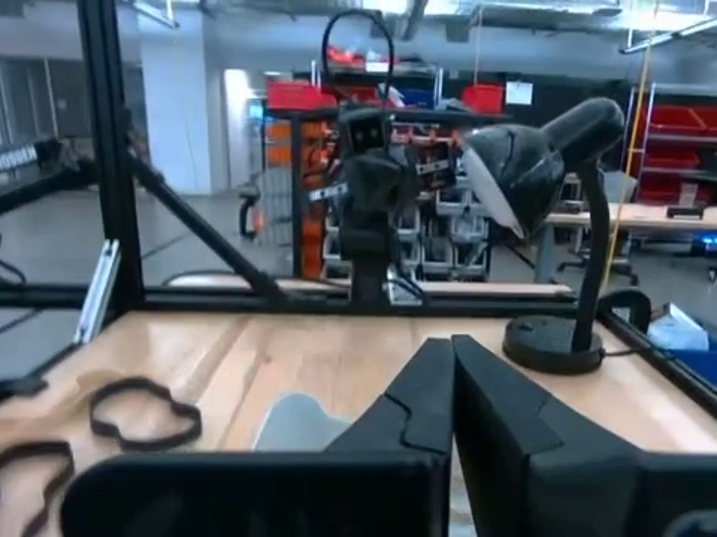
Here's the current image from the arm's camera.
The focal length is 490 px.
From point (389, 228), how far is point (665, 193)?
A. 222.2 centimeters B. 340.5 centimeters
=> B
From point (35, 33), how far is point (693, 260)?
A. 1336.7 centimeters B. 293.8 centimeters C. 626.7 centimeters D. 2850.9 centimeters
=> C
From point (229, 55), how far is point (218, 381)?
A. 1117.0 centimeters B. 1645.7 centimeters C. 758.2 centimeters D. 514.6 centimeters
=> D
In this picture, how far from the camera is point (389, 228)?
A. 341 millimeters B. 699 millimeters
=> B
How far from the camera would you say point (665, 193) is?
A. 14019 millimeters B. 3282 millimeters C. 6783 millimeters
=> B
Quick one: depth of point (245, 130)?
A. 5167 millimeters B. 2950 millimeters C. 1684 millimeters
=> A
